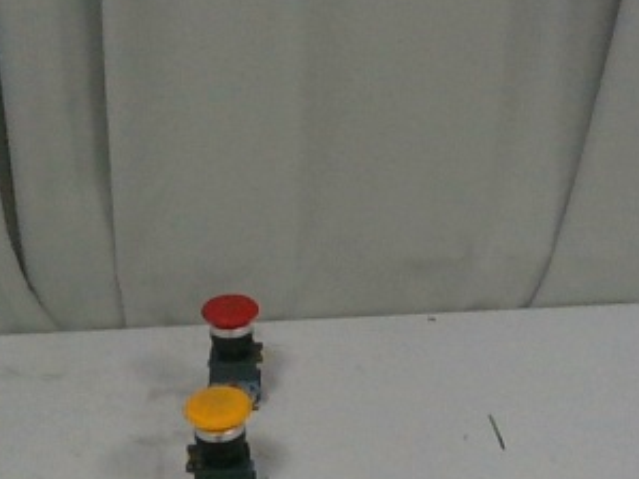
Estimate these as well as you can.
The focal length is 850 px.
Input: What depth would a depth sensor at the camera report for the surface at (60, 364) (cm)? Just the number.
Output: 63
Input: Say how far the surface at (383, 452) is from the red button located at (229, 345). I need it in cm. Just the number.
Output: 12
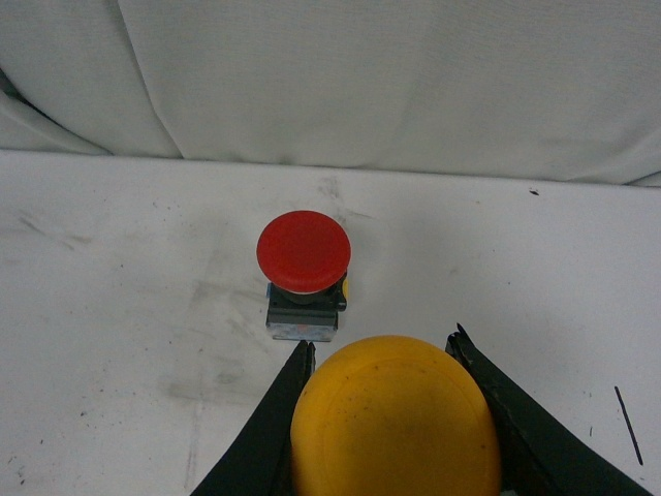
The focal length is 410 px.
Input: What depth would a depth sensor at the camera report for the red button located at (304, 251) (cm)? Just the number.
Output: 16
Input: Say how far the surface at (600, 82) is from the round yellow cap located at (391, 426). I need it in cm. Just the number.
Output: 22
